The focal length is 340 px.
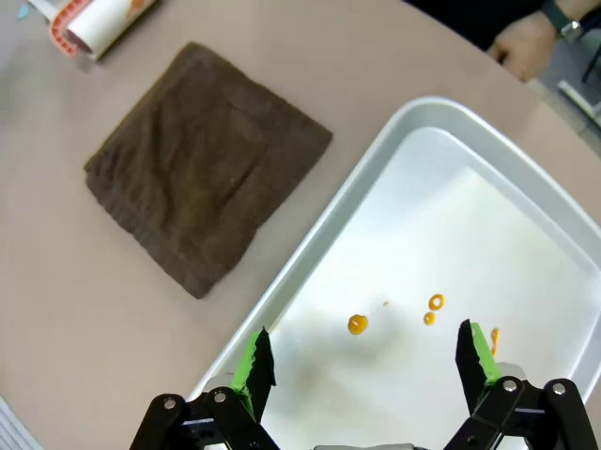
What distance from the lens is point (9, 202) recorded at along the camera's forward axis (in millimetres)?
262

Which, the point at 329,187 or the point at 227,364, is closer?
the point at 227,364

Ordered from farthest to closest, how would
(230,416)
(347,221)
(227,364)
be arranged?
1. (347,221)
2. (227,364)
3. (230,416)

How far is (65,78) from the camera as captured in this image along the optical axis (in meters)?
0.283

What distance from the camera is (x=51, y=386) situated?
23.3 centimetres

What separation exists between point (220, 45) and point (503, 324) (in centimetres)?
34.5

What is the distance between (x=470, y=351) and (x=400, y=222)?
14.6 centimetres

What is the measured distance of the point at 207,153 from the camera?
256 millimetres

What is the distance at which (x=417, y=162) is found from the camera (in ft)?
0.839

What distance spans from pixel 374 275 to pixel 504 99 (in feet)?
0.696

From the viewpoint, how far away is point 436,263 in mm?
243

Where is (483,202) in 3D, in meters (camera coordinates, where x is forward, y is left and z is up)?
(0.249, -0.153, 0.026)

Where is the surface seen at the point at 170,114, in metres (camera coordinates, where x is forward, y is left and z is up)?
(0.261, 0.104, 0.100)

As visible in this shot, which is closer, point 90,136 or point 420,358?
point 420,358

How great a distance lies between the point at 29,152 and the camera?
0.886 feet

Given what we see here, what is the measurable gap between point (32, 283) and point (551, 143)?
1.665 ft

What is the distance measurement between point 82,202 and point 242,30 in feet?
0.703

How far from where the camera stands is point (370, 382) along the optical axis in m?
0.231

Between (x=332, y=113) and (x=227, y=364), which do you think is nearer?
(x=227, y=364)

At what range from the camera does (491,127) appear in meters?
0.233

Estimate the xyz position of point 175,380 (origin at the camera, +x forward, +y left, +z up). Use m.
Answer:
(0.233, 0.091, -0.110)

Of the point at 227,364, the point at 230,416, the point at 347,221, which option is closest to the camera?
the point at 230,416

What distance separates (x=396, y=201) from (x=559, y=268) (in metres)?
0.166
